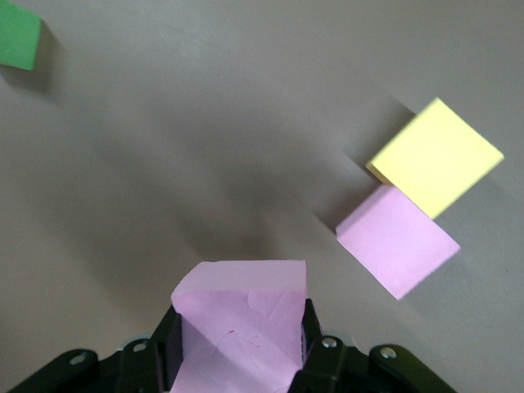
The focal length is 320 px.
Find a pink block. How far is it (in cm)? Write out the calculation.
Position in the image: (388, 233)
Edges: (367, 269), (423, 213)
Size in pixels = √((423 − 367)² + (269 − 213)²) = 79 px
Physical size ≈ 5.8 cm
Depth = focal length × physical size / size in pixels = 320 × 5.8 / 79 = 23.5 cm
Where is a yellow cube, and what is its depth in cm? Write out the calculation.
Position in the image: (437, 157)
Edges: (403, 192), (470, 127)
Size in pixels = √((470 − 403)² + (192 − 127)²) = 93 px
Physical size ≈ 6.3 cm
Depth = focal length × physical size / size in pixels = 320 × 6.3 / 93 = 21.7 cm
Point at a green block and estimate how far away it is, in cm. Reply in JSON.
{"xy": [19, 24], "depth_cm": 33.7}
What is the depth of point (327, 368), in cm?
9.5
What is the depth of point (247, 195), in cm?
31.5
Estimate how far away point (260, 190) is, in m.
0.312
